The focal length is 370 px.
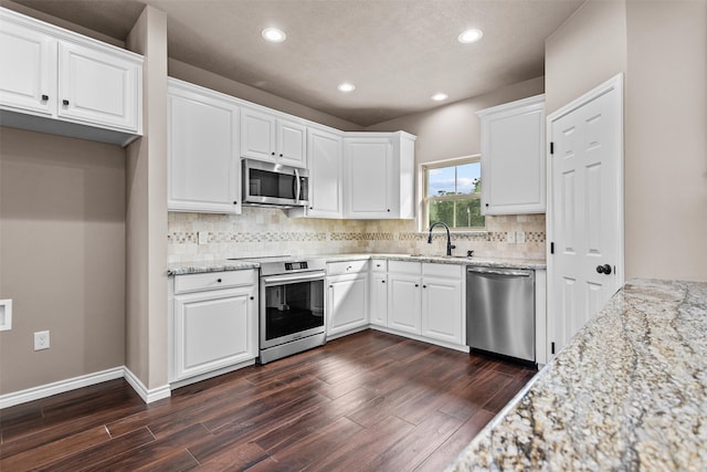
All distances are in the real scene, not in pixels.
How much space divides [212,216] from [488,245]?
2.86 metres

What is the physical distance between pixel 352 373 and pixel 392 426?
33.5 inches

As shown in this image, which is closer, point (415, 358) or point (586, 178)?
point (586, 178)

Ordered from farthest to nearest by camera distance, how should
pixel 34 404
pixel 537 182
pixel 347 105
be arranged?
pixel 347 105 > pixel 537 182 > pixel 34 404

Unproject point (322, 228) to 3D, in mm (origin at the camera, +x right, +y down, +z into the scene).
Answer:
(-398, -98, 4621)

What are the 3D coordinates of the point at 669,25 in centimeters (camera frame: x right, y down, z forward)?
(176, -117, 204)

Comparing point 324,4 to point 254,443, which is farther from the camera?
point 324,4

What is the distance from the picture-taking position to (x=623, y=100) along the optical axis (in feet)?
7.11

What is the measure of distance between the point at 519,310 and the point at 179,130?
3.22 metres

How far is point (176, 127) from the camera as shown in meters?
2.92

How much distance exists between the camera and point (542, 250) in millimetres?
3516

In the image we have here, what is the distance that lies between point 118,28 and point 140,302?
6.83ft

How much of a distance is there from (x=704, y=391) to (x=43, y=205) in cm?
341

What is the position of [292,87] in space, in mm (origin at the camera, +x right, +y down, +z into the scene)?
(-660, -1593, 3938)

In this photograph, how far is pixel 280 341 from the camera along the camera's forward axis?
10.9ft

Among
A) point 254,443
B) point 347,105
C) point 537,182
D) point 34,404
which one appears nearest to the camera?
point 254,443

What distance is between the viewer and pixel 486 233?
3.97m

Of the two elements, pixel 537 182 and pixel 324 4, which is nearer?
pixel 324 4

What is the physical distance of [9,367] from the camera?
2.47m

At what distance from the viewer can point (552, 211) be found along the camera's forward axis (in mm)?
2924

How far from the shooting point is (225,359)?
296cm

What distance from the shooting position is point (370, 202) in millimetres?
4512

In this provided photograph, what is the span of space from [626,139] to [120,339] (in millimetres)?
3835
